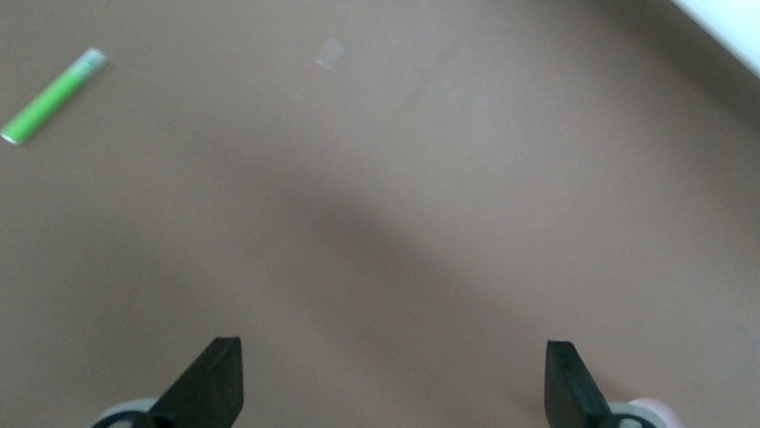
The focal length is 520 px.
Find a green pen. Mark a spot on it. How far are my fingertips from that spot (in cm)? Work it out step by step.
Where the fingertips would meet: pixel (395, 351), depth ≈ 16.4 cm
Green pen: pixel (21, 127), depth ≈ 53.5 cm
Ahead = object depth - fingertip depth = 53.5 - 16.4 = 37.1 cm
Right of the fingertips ≈ -41.7 cm
Down from the fingertips ≈ -9.3 cm
Total distance = √(ahead² + right² + down²) = √(37.1² + (-41.7)² + (-9.3)²) = 56.6 cm
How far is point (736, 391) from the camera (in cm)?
57.0
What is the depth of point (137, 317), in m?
0.55
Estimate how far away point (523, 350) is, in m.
0.56
